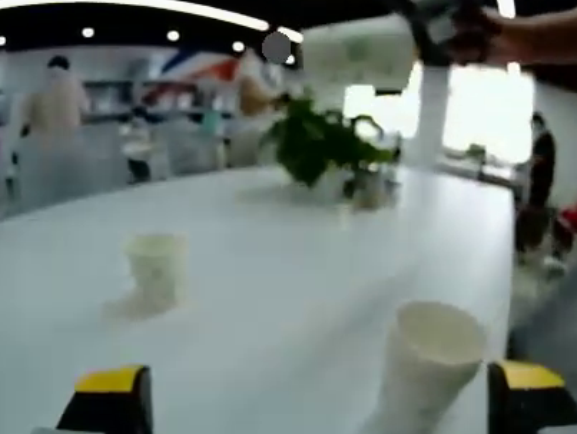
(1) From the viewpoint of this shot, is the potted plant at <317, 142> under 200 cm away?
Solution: yes
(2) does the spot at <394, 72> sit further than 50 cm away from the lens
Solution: no
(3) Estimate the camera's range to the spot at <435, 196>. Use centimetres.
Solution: 113.0 cm
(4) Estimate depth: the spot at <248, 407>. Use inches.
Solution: 9.0 in
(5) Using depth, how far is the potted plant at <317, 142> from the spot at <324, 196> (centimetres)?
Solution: 17.7 cm
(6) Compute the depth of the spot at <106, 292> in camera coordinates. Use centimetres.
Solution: 38.3 cm
